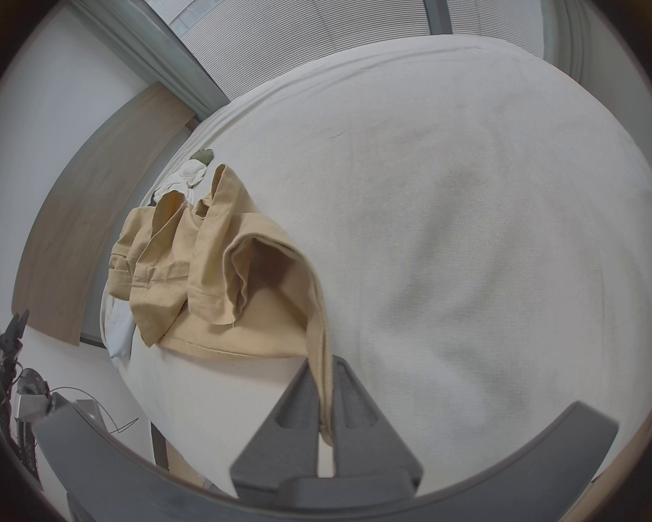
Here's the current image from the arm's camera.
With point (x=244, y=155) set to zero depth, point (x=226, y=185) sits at -17.5 cm.
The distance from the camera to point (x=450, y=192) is 12.9 cm.
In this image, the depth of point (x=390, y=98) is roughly 21.9 cm.
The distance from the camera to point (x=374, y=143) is 18.6 cm.
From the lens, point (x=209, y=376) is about 14.9 cm away.
